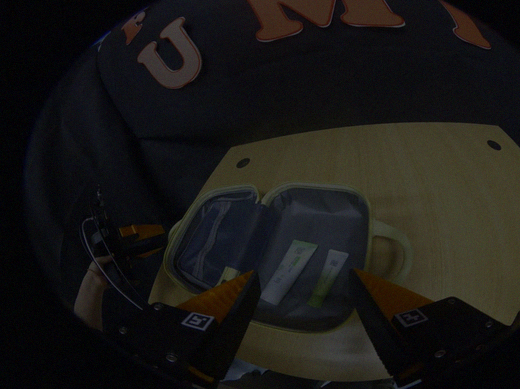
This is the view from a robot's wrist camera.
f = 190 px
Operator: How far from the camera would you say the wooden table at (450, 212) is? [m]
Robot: 0.237
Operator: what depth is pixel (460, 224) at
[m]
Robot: 0.210
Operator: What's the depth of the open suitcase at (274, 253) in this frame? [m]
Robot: 0.370
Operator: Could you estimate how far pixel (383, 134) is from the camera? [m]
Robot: 0.478
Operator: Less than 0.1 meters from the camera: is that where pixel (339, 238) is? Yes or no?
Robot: no
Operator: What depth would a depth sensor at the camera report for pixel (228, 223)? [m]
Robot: 0.459
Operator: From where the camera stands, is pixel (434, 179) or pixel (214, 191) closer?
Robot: pixel (434, 179)
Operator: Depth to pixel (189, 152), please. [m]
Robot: 0.821
